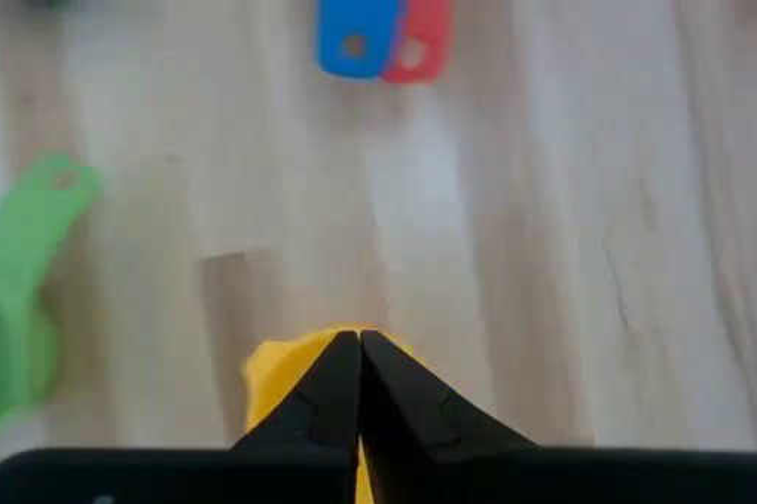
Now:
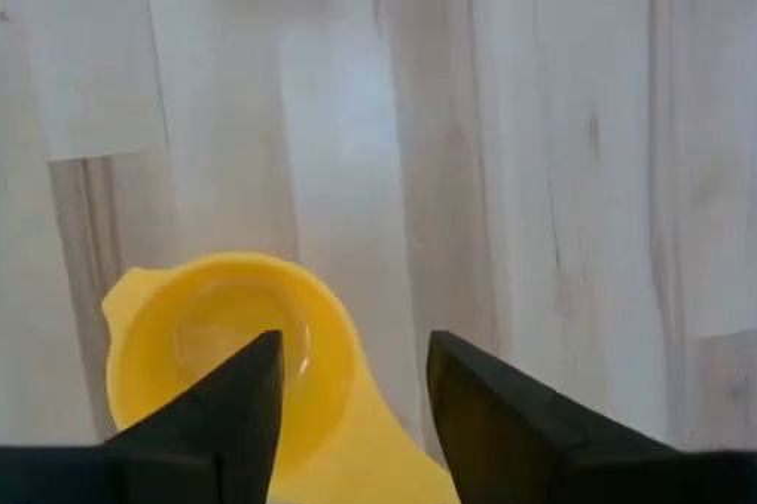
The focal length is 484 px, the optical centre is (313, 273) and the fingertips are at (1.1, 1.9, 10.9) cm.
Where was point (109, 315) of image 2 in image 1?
[251, 374]
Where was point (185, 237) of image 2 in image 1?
[297, 313]
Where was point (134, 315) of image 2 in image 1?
[267, 373]
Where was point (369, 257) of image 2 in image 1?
[448, 320]
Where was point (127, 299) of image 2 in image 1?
[263, 362]
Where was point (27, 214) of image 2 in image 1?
[185, 299]
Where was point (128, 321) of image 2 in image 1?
[263, 378]
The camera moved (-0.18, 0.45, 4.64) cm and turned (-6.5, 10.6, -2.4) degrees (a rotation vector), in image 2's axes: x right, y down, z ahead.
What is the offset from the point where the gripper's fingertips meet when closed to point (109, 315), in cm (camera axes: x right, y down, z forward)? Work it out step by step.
Same point in image 1: (251, 374)
Lens distortion: small
Without the rotation = (251, 374) rotated by (6.5, -10.6, 2.4) degrees = (155, 316)
Disparity in x = 155 - 109 = 46 px
Pixels from centre = 155 - 313 = -158 px
Depth = (focal length * move right - pixels from centre * move ahead) / disparity = (484 * (-0.18) - (-158) * 4.64) / 46 = (-87.12 - (-733.12)) / 46 = 646 / 46 = 14.0 cm
Right of the camera = (x - centre x) * depth / focal length = (109 - 313) * 14.0 / 484 = -5.9 cm
Down from the camera = (y - centre y) * depth / focal length = (315 - 273) * 14.0 / 484 = 1.2 cm
From the fingertips = (right, down, depth) - fingertips = (-5.9, 1.2, 14.0) - (1.1, 1.9, 10.9) = (-7.0, -0.7, 3.1) cm
If I closed now, would that point be between the fingertips? no
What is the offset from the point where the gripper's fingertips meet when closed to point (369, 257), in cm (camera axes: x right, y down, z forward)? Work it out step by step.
Same point in image 1: (448, 320)
Lens distortion: small
Without the rotation = (448, 320) rotated by (6.5, -10.6, 2.4) degrees = (354, 268)
Disparity in x = 354 - 369 = -15 px
Pixels from centre = 354 - 313 = 41 px
Depth = (focal length * move right - pixels from centre * move ahead) / disparity = (484 * (-0.18) - 41 * 4.64) / (-15) = (-87.12 - 190.24) / (-15) = -277.36 / (-15) = 18.5 cm
Right of the camera = (x - centre x) * depth / focal length = (369 - 313) * 18.5 / 484 = 2.1 cm
Down from the camera = (y - centre y) * depth / focal length = (257 - 273) * 18.5 / 484 = -0.6 cm
From the fingertips = (right, down, depth) - fingertips = (2.1, -0.6, 18.5) - (1.1, 1.9, 10.9) = (1.0, -2.5, 7.6) cm
If I closed now, would that point be between the fingertips? no
